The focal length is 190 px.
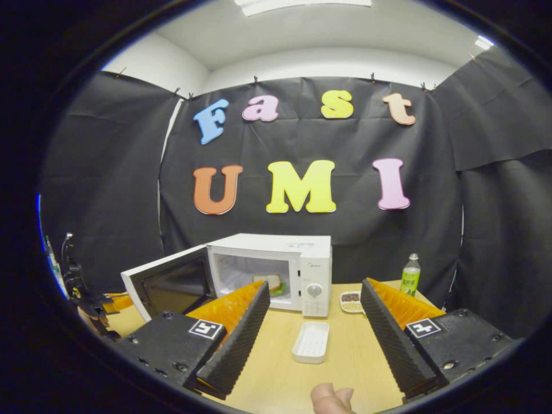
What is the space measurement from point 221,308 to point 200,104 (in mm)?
1430

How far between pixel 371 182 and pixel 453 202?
520mm

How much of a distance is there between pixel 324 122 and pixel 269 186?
512 mm

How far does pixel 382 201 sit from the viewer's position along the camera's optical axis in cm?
81.5

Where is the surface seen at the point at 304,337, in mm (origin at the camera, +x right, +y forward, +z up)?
(54, 362, -379)

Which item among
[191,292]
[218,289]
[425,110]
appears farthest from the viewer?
[425,110]

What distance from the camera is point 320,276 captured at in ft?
1.479

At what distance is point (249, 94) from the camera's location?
3.290 ft

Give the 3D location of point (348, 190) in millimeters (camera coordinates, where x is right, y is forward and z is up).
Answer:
(356, 867, 98)

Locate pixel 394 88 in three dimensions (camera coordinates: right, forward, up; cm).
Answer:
(74.5, 80.9, 93.9)

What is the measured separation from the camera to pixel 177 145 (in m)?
1.056

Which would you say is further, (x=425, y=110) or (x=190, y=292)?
(x=425, y=110)

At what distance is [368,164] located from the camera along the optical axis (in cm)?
85.5

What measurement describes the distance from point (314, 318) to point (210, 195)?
0.845m

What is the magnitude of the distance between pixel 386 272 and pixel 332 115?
1.038 m

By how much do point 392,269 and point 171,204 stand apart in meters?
1.339

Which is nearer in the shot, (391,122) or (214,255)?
(214,255)

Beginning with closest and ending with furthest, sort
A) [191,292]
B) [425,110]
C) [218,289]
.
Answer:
[191,292], [218,289], [425,110]

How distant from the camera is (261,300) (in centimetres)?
12.1

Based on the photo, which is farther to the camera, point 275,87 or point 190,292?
point 275,87

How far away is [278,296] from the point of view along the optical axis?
0.574 meters

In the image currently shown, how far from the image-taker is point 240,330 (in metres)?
0.076

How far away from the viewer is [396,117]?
2.655 ft
